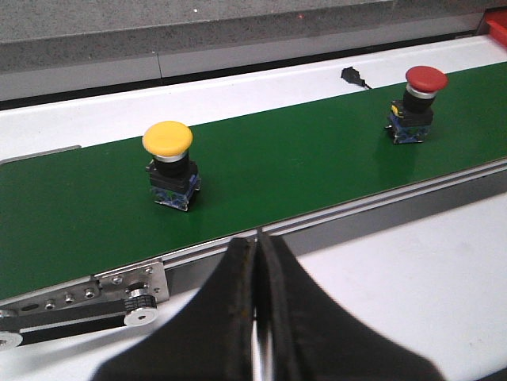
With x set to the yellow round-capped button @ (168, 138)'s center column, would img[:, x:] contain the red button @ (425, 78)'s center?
Yes.
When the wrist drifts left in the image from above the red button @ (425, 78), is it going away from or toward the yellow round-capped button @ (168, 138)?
Toward.
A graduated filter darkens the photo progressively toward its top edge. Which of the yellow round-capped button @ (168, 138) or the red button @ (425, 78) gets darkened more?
The red button.
